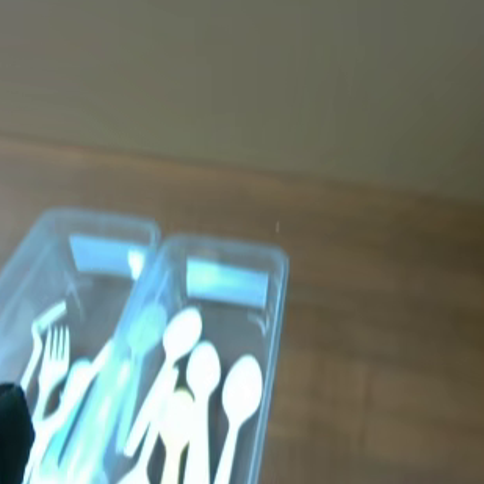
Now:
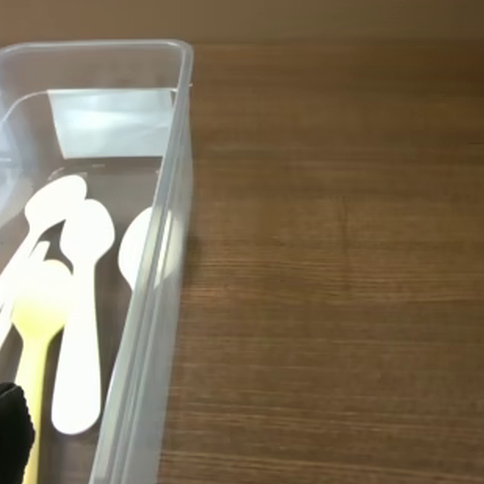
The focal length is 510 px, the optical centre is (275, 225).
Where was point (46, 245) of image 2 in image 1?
[176, 372]
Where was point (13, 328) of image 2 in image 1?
[159, 436]
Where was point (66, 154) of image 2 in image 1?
[190, 295]
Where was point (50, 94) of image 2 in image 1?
[188, 261]
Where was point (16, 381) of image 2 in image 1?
[162, 478]
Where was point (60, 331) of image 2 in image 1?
[187, 444]
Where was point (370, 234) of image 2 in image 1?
[386, 399]
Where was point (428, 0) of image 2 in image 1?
[473, 178]
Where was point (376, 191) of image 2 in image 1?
[398, 361]
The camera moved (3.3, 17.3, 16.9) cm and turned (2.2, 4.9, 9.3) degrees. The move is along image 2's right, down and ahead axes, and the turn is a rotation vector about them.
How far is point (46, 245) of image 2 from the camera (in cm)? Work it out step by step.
Match in image 1: (176, 372)
Lens distortion: small
Corrected for the turn = (176, 372) rotated by (-2.2, -4.9, -9.3) degrees = (156, 415)
Shift in y = 415 − 245 = 170 px
Pixels from centre = 415 − 225 = 190 px
Depth = (focal length × move down − pixels from centre × move ahead) / shift = (510 × 17.3 − 190 × 16.9) / 170 = (8823 − 3211) / 170 = 5612 / 170 = 33.0 cm
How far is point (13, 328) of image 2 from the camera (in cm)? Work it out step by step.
Match in image 1: (159, 436)
Lens distortion: small
Corrected for the turn = (159, 436) rotated by (-2.2, -4.9, -9.3) degrees = (149, 484)
Shift in y = 484 − 328 = 156 px
Pixels from centre = 484 − 225 = 259 px
Depth = (focal length × move down − pixels from centre × move ahead) / shift = (510 × 17.3 − 259 × 16.9) / 156 = (8823 − 4377.1) / 156 = 4445.9 / 156 = 28.5 cm
